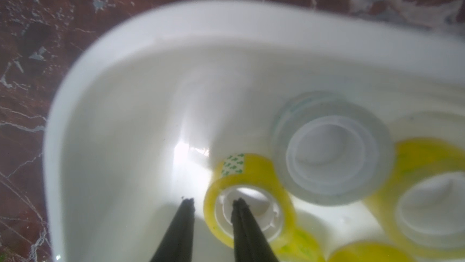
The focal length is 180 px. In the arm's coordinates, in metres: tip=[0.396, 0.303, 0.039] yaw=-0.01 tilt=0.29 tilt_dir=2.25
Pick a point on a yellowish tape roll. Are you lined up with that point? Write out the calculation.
Yellowish tape roll: at (244, 178)
Spot straight below the gripper: (214, 204)
Offset right in the picture: about 0.015 m
Offset up in the picture: about 0.017 m
Picture right, in the arm's axes = (cos(yaw), sin(yaw)) = (cos(-0.01), sin(-0.01)) = (1.000, -0.010)
Picture up, in the arm's axes = (-sin(yaw), cos(yaw)) = (0.010, 1.000)
Move = offset right * picture right + offset up * picture up = 0.015 * (1.000, -0.010) + 0.017 * (0.010, 1.000) = (0.015, 0.017) m
New position = tip + move = (0.396, 0.303) + (0.015, 0.017) = (0.411, 0.320) m
Distance to move = sqrt(0.015^2 + 0.017^2) = 0.023 m
Lined up (within 0.02 m)? 0.023 >= 0.02, so no
